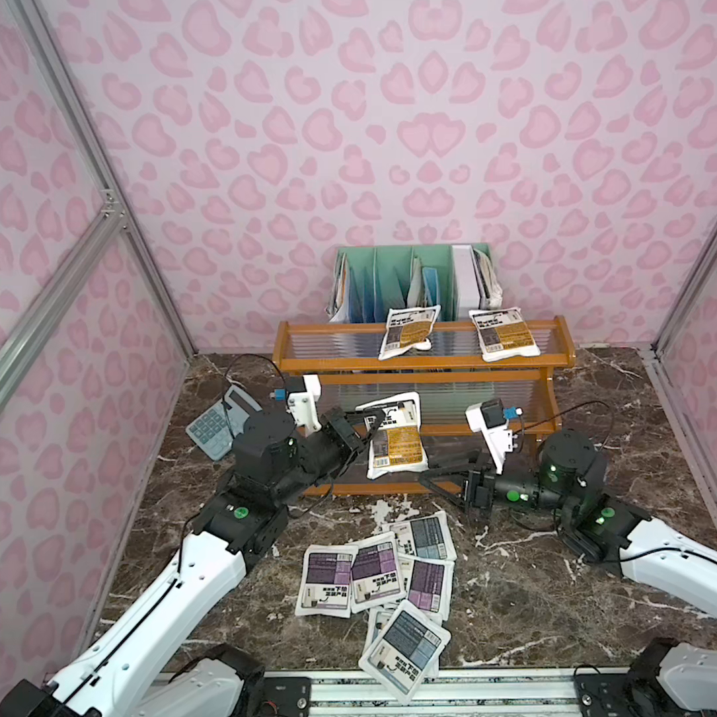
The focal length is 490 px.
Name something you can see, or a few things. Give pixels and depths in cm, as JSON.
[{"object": "green file organizer with folders", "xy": [375, 280], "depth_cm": 108.6}]
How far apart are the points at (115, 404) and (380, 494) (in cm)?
56.1
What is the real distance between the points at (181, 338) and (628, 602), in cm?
111.5
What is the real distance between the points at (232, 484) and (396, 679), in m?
0.417
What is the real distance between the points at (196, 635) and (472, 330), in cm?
69.0
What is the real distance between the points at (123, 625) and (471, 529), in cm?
62.4
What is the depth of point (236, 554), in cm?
51.5
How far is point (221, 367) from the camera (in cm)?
121.5
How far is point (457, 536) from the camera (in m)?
0.927
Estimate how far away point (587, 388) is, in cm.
115.6
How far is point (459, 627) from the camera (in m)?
0.825
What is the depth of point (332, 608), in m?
0.840
